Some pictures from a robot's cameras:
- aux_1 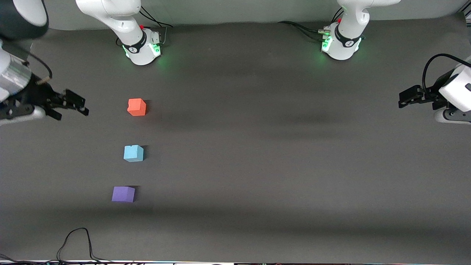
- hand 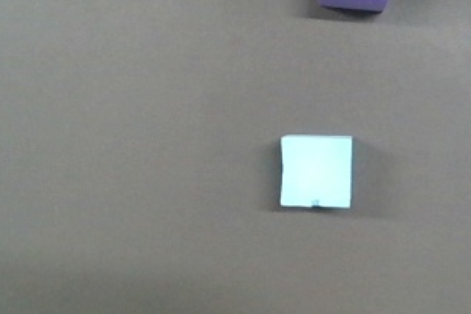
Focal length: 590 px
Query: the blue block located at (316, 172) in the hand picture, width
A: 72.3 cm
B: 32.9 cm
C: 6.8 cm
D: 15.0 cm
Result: C
